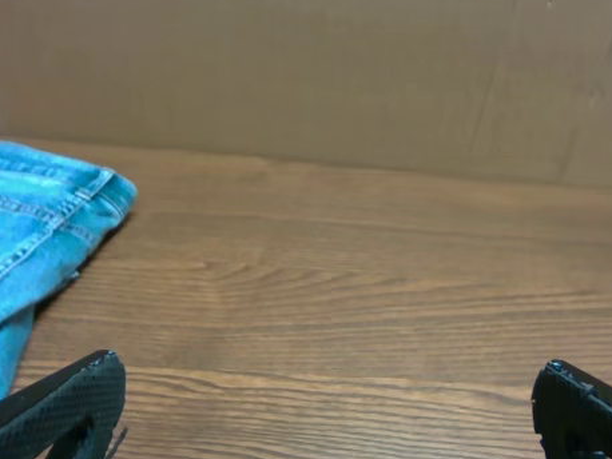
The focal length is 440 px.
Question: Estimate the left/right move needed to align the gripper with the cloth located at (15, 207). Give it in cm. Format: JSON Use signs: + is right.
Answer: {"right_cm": -26.8}

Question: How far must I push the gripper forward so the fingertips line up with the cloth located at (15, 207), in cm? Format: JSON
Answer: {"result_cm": 26.0}

